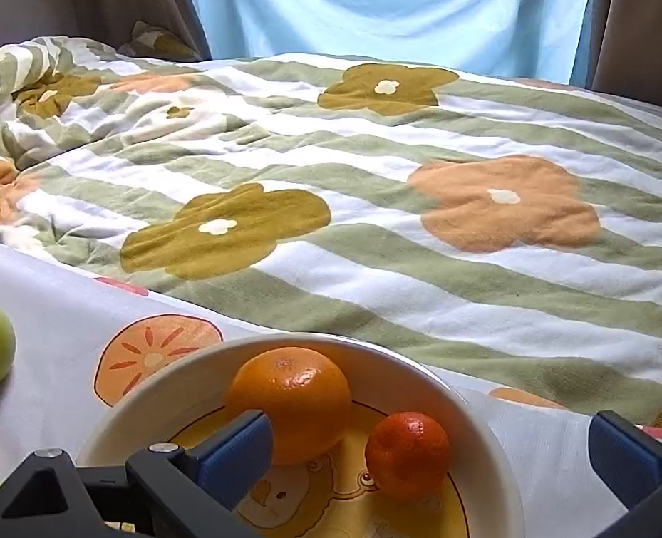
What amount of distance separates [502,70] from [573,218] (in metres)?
0.859

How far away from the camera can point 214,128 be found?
1.040 m

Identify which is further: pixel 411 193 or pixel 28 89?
pixel 28 89

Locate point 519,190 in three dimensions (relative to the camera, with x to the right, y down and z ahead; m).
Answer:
(0.282, -0.121, 0.763)

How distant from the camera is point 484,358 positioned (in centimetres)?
52.2

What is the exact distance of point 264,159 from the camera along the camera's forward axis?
0.925 meters

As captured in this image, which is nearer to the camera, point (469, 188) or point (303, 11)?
point (469, 188)

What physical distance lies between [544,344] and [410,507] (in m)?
0.360

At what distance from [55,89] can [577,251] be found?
51.36 inches

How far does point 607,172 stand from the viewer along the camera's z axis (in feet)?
2.584

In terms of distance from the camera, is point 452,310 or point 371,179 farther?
point 371,179

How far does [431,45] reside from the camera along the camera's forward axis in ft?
4.666

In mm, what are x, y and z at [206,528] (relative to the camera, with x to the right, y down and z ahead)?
(-19, 37, 69)

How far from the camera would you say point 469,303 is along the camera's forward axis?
59.5cm

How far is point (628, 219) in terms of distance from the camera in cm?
69.2

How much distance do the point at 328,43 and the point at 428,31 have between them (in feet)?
1.027

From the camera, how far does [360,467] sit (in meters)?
0.242

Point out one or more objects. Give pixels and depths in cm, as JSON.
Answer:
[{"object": "printed cloth", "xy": [63, 310], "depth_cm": 36.4}, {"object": "mandarin", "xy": [407, 454], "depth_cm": 21.2}, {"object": "flowered quilt", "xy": [455, 189], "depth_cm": 77.3}, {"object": "bowl", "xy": [491, 445], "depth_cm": 21.0}, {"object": "large orange", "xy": [289, 407], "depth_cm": 22.8}]
